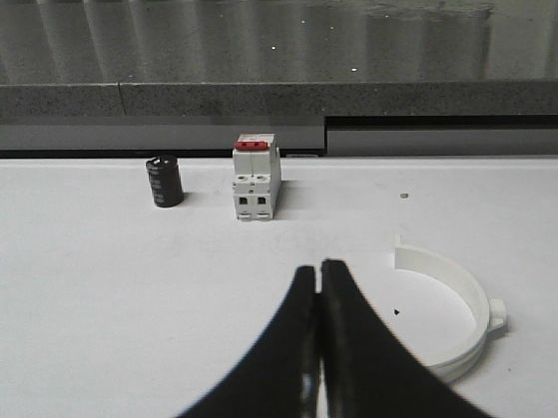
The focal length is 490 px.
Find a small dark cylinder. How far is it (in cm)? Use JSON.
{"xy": [163, 169], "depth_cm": 48.3}
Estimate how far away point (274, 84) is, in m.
0.541
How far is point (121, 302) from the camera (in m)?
0.379
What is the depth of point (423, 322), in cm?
35.1
